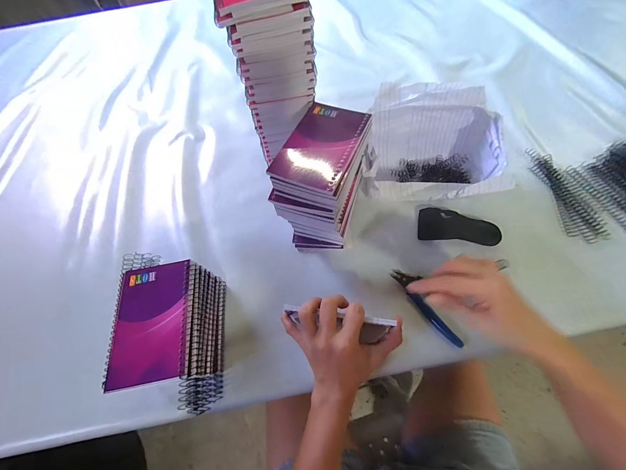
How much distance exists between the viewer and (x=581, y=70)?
58.9 cm

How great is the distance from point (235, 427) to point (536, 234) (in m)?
1.22

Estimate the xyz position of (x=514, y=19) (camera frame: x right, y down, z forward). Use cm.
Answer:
(51.5, -55.1, 69.4)

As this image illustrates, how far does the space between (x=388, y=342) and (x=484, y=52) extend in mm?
735

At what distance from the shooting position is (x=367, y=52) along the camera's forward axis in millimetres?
724

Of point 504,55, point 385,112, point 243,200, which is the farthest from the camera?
point 504,55

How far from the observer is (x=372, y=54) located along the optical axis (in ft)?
2.34

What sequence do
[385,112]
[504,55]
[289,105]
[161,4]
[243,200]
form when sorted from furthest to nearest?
[161,4]
[504,55]
[243,200]
[385,112]
[289,105]

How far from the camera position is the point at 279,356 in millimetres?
374

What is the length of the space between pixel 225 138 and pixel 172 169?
127 millimetres

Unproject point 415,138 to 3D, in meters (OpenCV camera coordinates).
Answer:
(0.182, -0.171, 0.485)

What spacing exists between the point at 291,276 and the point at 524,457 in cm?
104.1

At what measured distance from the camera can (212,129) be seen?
60.4cm

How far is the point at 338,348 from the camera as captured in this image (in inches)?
11.62

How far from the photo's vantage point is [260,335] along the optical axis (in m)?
0.39

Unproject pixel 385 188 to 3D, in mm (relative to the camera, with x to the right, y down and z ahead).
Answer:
(104, -67, 389)

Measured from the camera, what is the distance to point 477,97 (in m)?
0.40

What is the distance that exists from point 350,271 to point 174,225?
0.32 meters

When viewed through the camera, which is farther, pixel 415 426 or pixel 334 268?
pixel 415 426

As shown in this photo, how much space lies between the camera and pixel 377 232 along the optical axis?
0.45 m

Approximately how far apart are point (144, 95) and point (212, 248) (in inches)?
20.35

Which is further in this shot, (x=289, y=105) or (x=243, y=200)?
(x=243, y=200)

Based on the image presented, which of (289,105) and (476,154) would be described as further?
(476,154)
